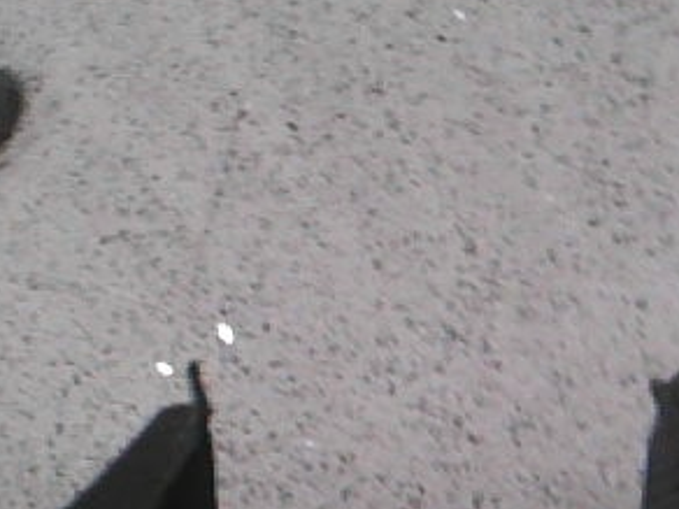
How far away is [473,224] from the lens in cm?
29.0

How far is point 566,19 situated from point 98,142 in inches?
5.68

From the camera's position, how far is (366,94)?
32.3 cm

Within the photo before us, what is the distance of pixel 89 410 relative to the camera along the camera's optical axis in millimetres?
306

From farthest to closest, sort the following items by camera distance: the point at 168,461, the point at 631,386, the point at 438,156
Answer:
the point at 438,156 > the point at 631,386 > the point at 168,461

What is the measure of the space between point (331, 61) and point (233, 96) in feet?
0.102

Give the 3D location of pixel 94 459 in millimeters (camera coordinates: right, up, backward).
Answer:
(-61, -51, -298)

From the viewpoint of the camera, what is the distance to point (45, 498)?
0.298 m

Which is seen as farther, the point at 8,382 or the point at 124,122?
the point at 124,122

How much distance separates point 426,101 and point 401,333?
0.228 feet

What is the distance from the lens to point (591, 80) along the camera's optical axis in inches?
11.71

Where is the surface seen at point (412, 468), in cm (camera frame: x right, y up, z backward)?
(1.7, -4.9, -26.6)

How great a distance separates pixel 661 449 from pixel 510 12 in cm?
23.0

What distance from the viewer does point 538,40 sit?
12.20 inches

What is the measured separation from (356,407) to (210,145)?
0.097 meters

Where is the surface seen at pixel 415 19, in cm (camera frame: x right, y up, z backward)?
(2.2, 6.9, -32.9)

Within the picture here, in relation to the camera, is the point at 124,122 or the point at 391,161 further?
the point at 124,122

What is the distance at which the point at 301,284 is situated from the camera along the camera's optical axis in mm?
300

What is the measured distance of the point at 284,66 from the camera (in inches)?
13.31

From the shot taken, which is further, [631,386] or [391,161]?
[391,161]

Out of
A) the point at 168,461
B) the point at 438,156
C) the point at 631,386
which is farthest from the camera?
the point at 438,156

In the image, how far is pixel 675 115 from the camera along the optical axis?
0.284m

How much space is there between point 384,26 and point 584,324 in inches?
4.53
